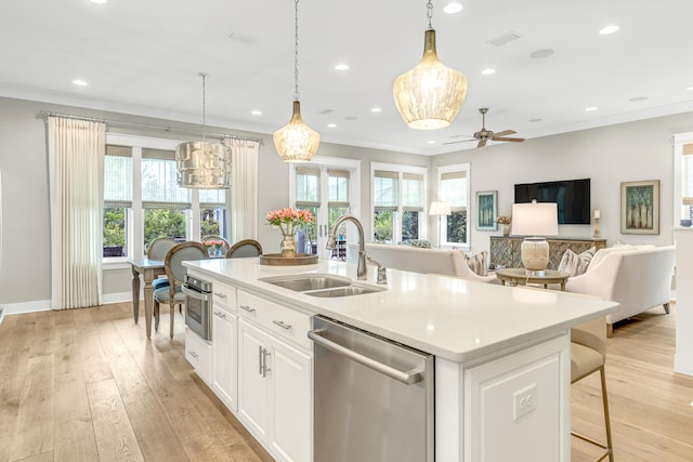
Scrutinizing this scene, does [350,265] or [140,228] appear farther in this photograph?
[140,228]

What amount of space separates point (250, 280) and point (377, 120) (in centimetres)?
514

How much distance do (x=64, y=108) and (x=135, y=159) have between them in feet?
3.42

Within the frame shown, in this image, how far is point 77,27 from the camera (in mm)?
3502

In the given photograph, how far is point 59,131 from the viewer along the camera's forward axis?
525cm

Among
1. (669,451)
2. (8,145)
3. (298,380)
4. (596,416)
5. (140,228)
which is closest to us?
(298,380)

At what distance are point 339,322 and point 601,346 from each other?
1.31 metres

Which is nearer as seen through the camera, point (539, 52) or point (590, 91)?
point (539, 52)

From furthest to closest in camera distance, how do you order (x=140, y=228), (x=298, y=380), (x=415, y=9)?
(x=140, y=228) → (x=415, y=9) → (x=298, y=380)

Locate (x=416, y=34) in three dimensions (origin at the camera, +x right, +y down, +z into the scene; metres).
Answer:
(0.63, -1.78, 3.63)

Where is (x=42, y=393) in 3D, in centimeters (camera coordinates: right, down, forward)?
(-214, 114, 283)

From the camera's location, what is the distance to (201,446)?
219 centimetres

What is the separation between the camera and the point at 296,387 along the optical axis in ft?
5.64

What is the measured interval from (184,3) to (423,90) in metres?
2.25

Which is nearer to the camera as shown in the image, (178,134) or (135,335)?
(135,335)

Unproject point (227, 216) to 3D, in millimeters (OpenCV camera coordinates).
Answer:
(-1974, -234, 6691)

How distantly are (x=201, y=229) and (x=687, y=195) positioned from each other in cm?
724

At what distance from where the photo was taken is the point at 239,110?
6.11 meters

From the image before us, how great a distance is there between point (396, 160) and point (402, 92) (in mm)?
7060

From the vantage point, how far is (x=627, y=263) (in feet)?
13.0

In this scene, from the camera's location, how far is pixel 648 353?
140 inches

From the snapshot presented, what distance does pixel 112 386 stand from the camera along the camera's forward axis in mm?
2945

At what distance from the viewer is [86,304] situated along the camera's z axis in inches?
215
